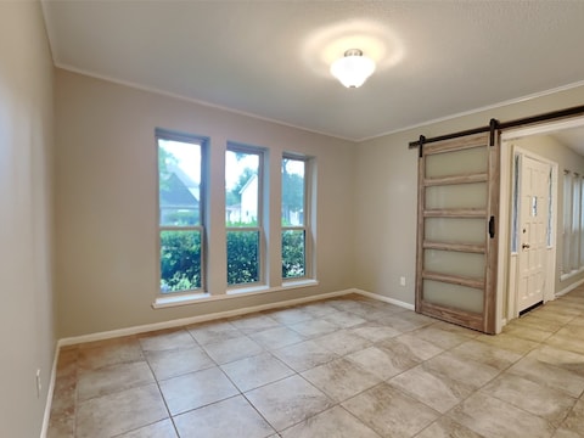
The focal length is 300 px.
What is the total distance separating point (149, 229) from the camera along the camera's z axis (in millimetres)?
3344

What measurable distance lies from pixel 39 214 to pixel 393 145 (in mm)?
4145

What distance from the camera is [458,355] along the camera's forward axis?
2.76 m

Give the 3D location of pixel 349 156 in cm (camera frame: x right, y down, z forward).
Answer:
(99, -106, 505)

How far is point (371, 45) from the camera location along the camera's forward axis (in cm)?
229

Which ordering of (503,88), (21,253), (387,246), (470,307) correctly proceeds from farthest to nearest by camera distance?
(387,246) > (470,307) > (503,88) > (21,253)

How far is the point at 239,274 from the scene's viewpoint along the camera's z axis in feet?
13.5

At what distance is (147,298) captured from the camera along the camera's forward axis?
334 centimetres

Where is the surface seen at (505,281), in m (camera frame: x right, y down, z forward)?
(2.62, 0.77, 3.57)

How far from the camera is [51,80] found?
104 inches

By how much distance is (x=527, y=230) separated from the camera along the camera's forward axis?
400cm

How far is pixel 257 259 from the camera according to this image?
429 cm

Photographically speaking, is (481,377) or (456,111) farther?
(456,111)

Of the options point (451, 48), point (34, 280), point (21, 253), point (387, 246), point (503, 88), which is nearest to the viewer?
point (21, 253)

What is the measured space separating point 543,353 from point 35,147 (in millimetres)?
4438

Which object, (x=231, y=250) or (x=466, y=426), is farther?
(x=231, y=250)

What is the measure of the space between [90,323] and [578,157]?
832cm

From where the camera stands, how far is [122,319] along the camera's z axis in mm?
3214

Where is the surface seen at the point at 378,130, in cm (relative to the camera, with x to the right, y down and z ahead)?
(133, -134, 452)

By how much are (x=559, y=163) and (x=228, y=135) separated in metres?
5.29

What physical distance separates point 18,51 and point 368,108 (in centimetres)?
315

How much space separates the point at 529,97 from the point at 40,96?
4318mm

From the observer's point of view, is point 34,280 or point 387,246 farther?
point 387,246
